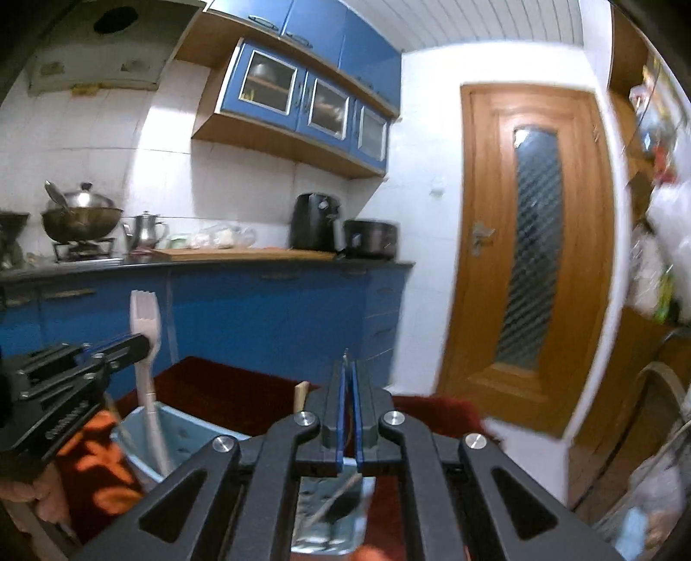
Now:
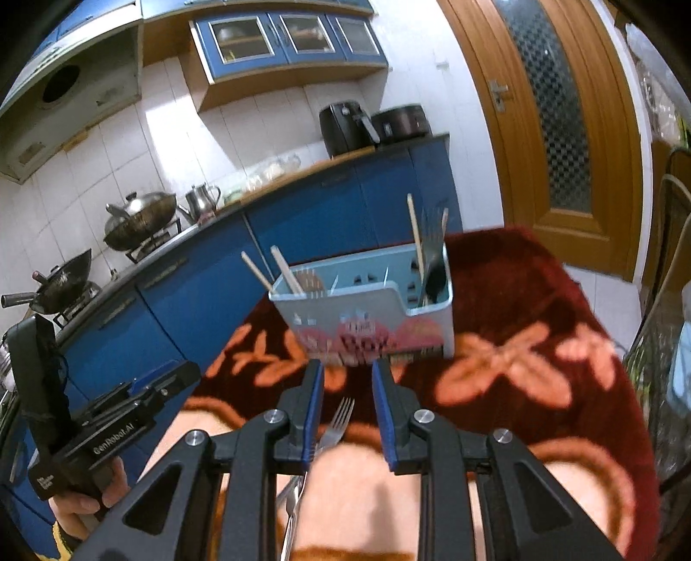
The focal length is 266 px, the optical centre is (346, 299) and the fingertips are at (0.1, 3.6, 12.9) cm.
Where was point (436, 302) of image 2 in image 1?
[334, 534]
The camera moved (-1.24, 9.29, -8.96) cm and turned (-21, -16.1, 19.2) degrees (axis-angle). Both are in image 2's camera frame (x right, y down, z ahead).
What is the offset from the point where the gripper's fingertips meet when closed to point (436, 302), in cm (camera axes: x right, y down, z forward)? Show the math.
Match in image 1: (334, 534)
Lens distortion: too large to triangulate
Depth by eye: about 27.7 cm
Right of the camera: about 9.8 cm
Down from the camera: about 0.3 cm
From the fingertips = (right, down, depth) - fingertips = (9.8, 0.3, 27.7) - (0.1, 3.6, 12.9) = (9.7, -3.3, 14.8) cm
Between the fingers? no
